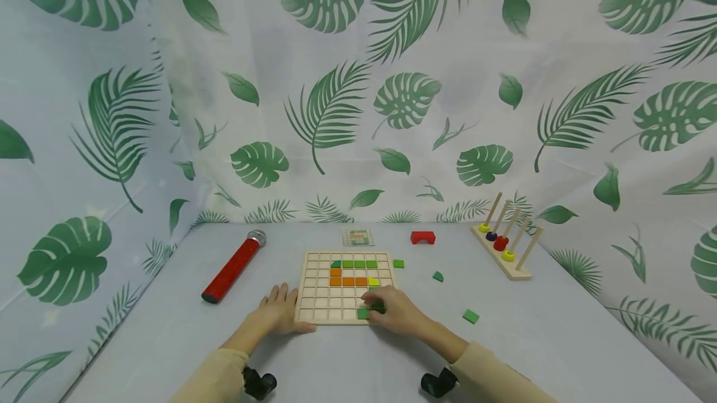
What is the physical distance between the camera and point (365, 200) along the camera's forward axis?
78.8 centimetres

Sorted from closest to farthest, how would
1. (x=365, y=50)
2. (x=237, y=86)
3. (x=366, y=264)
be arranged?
1. (x=365, y=50)
2. (x=237, y=86)
3. (x=366, y=264)

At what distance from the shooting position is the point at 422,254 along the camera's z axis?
2.366 feet

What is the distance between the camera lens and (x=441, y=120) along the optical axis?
0.635 m

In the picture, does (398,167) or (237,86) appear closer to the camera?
(237,86)

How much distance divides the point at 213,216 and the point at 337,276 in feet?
1.461

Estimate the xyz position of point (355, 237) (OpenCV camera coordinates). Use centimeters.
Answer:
(2.2, 11.6, 77.8)

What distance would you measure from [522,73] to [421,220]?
484 millimetres

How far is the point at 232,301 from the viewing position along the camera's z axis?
1.886 feet

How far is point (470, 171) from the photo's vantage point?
28.46 inches

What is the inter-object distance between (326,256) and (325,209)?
0.169 m

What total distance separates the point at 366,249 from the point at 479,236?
0.337 metres

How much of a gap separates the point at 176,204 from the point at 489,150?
31.69 inches

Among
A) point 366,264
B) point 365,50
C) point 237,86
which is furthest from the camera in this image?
point 366,264

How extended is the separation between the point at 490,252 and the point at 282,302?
0.549 m

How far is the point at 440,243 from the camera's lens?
0.759 metres

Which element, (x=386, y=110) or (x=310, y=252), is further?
(x=310, y=252)

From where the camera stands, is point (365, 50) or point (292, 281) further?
point (292, 281)

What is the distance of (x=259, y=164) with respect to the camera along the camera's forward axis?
2.333ft

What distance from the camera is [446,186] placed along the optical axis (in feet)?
2.499

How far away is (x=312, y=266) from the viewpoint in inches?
26.31

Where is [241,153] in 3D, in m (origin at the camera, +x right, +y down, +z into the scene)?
(-0.266, -0.135, 0.680)

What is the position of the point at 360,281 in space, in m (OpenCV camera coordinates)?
(0.030, 0.206, 0.630)
